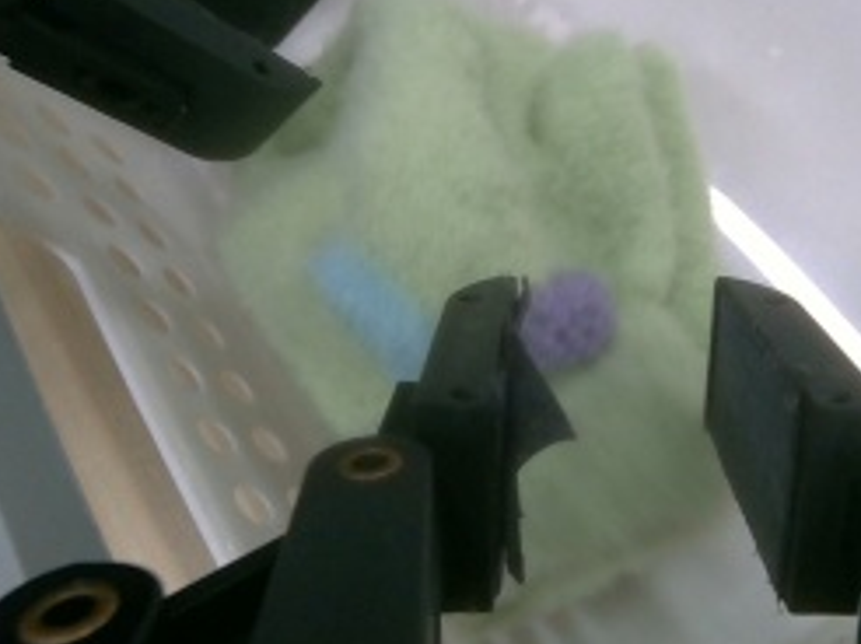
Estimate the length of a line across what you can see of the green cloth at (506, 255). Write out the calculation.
Actual span ≈ 10.3 cm
Endpoints: (351, 22), (688, 529)
Span in the image = √((688 - 351)² + (529 - 22)²) = 609 px
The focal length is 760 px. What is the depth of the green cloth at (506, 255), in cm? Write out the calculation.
Distance = focal length × actual span / span in the image = 760 × 10.3 / 609 = 12.9 cm
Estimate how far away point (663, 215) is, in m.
0.13
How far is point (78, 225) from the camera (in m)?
0.15
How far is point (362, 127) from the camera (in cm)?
12.2
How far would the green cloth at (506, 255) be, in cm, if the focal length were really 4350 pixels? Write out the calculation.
Distance = focal length × actual span / span in the image = 4350 × 10.3 / 609 = 73.6 cm
